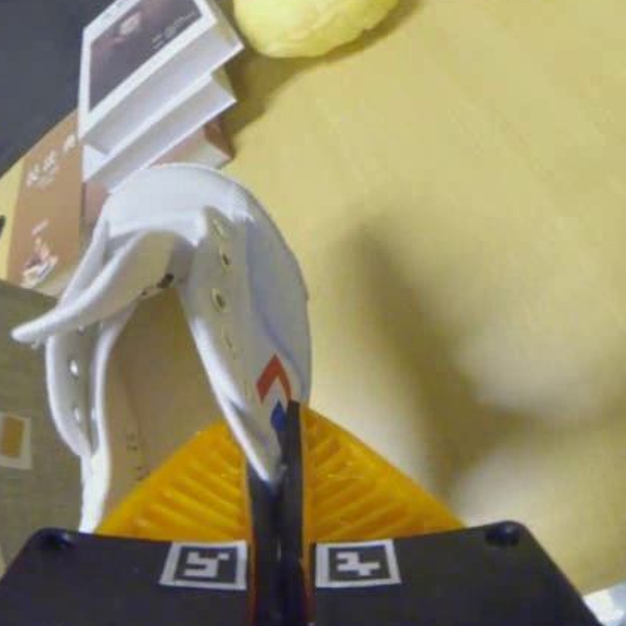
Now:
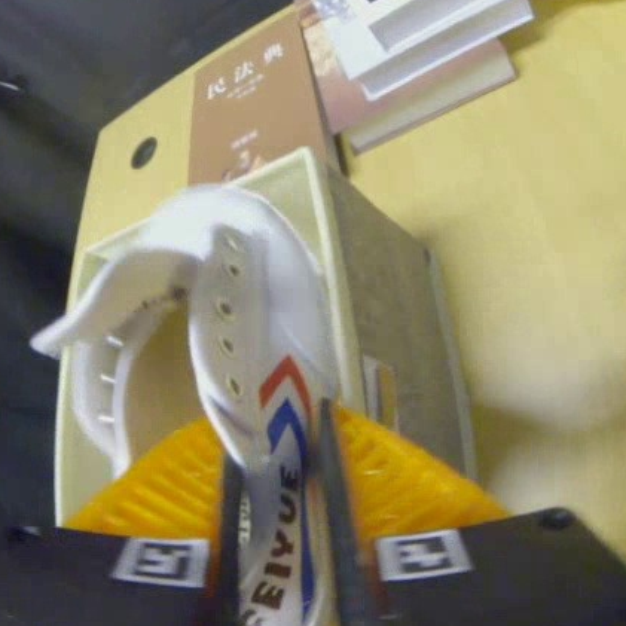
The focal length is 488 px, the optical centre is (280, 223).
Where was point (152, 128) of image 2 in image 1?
[2, 207]
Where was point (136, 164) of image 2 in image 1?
out of view
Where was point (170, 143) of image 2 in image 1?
[10, 221]
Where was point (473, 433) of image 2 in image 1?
hidden
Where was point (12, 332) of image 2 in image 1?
out of view
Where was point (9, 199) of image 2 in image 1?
out of view
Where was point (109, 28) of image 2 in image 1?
out of view
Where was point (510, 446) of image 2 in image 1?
hidden
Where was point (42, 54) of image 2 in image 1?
out of view
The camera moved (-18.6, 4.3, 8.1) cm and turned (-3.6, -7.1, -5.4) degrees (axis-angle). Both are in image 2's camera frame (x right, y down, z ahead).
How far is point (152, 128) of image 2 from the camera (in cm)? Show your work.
In image 1: (2, 207)
Lens distortion: too large to triangulate
Depth by eye ≈ 72.5 cm
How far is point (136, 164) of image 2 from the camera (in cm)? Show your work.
In image 1: out of view, so can't triangulate
Depth by eye ≈ 71.4 cm
